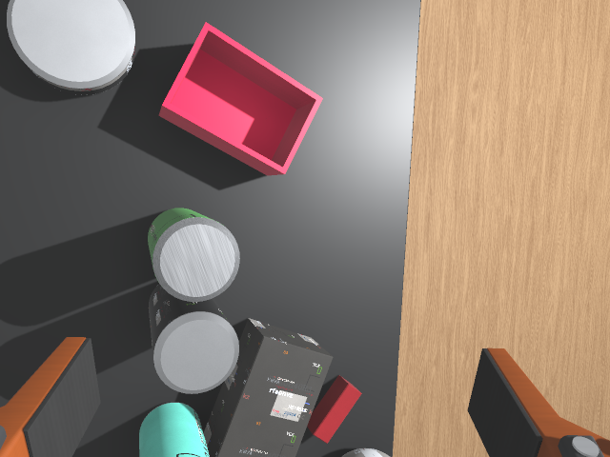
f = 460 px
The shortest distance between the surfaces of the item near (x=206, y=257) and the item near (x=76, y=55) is 10.7 cm.
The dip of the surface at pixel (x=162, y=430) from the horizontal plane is 90°.
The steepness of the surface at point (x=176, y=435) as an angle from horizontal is 90°.
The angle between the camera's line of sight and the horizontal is 69°.
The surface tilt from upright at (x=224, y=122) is 90°.
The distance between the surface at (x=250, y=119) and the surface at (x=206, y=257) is 17.6 cm.
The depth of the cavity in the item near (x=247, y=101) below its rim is 5.0 cm.
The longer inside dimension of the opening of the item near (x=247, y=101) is 9.9 cm.
